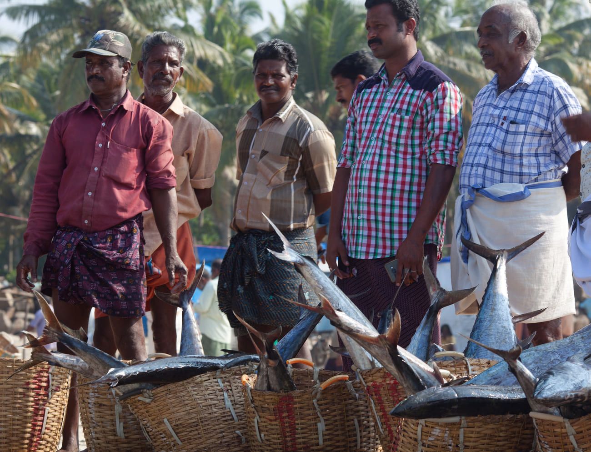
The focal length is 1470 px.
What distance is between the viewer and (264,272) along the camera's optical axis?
9195mm

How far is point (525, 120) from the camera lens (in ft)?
25.3

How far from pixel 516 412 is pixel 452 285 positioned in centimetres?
342

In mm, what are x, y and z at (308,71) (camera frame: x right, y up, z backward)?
(409, 4873, -46375)

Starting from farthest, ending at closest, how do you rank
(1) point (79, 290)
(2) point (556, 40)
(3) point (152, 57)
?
1. (2) point (556, 40)
2. (3) point (152, 57)
3. (1) point (79, 290)

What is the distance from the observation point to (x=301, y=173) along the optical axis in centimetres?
964

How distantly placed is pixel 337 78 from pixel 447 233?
51242 millimetres

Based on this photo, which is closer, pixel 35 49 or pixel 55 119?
pixel 55 119

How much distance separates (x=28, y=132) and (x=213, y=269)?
43090mm

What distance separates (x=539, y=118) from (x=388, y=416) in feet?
7.87

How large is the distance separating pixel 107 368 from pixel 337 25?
39.8 m

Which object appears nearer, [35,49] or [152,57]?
[152,57]

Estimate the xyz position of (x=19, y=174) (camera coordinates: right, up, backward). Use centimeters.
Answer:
(-1218, 228, -6487)

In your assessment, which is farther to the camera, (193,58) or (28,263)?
(193,58)

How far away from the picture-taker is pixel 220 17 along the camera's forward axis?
216ft

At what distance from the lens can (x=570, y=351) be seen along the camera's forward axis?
221 inches

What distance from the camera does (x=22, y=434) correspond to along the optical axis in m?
7.66

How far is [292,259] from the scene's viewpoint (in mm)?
7453

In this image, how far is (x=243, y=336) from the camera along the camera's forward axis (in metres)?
9.56

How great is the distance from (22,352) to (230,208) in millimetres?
36418

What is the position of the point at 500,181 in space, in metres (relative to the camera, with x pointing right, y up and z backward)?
(1.10, 0.24, -7.86)

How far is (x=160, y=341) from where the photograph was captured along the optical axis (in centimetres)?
930

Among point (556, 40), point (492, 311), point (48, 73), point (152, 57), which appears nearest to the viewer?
point (492, 311)
